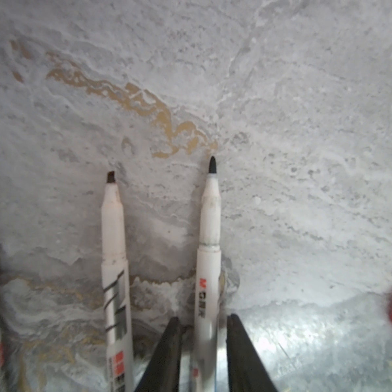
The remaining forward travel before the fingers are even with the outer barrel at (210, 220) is 17 mm.
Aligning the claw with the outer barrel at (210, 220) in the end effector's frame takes 4 mm right and 40 mm up.
